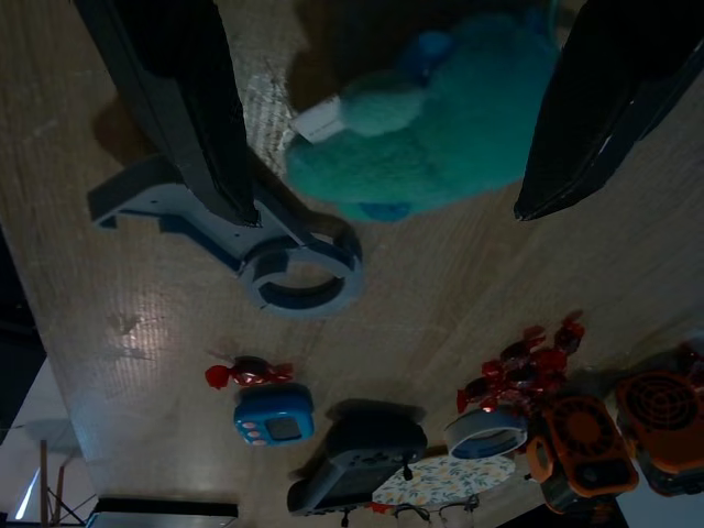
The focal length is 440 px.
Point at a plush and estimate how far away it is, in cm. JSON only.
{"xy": [436, 134], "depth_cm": 14.6}
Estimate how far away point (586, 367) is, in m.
0.380
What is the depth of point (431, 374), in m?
0.361
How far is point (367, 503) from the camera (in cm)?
52.1
